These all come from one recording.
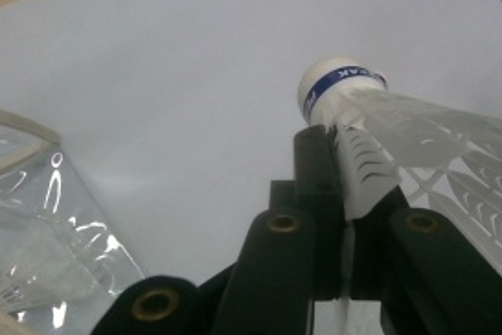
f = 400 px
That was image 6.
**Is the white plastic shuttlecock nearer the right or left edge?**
Left.

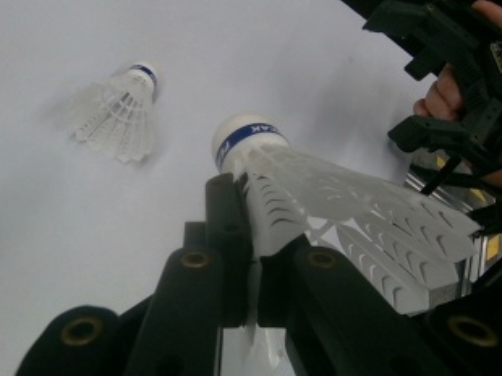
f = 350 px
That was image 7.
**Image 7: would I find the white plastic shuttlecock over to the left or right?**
Left.

